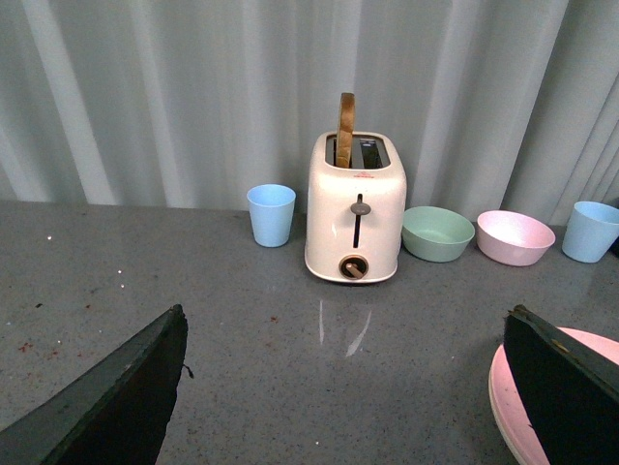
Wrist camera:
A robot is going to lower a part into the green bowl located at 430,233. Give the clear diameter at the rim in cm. about 11.8 cm
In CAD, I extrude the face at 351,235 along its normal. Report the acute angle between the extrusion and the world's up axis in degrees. about 88°
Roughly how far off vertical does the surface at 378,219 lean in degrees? about 1°
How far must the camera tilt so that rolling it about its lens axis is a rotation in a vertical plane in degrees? about 30°
